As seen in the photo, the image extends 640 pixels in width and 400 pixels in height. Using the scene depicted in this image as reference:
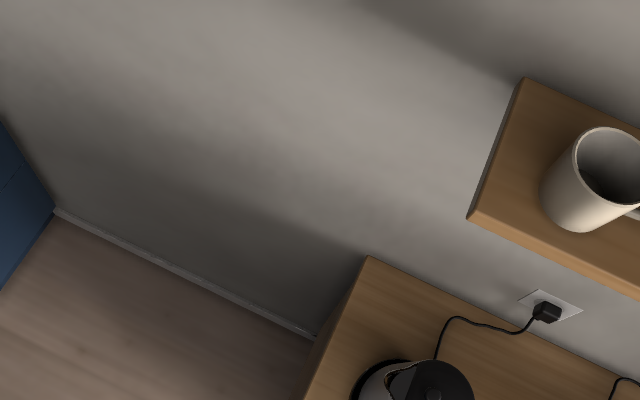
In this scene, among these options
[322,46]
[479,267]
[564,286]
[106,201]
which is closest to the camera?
[322,46]

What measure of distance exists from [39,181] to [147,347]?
59.3 centimetres

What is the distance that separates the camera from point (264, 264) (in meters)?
1.532

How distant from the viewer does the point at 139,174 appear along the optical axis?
53.69 inches

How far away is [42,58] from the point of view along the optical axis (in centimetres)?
107.1

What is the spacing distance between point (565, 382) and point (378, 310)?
1.227ft

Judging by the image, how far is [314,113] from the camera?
0.848 m

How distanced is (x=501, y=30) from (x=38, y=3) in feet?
2.284

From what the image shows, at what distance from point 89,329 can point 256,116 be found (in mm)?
1250

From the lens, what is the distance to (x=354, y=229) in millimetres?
1120

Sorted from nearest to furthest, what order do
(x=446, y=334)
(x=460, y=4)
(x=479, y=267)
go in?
(x=460, y=4), (x=479, y=267), (x=446, y=334)

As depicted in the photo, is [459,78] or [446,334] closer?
[459,78]

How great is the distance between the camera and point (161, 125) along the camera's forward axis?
3.594ft

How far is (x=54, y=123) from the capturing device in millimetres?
1320

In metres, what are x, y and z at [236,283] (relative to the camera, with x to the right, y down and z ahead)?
(-0.248, 0.248, 1.805)

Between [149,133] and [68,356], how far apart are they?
1.012 metres

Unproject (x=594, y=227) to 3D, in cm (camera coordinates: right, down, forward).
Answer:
(24.3, 2.4, 53.9)

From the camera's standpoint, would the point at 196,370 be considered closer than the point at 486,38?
No

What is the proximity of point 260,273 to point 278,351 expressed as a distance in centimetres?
42.9

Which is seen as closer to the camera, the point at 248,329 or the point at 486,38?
the point at 486,38

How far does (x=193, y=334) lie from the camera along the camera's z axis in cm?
191.5

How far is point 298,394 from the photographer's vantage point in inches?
54.84

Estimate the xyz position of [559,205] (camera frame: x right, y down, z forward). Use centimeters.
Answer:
(20.9, 0.5, 53.2)
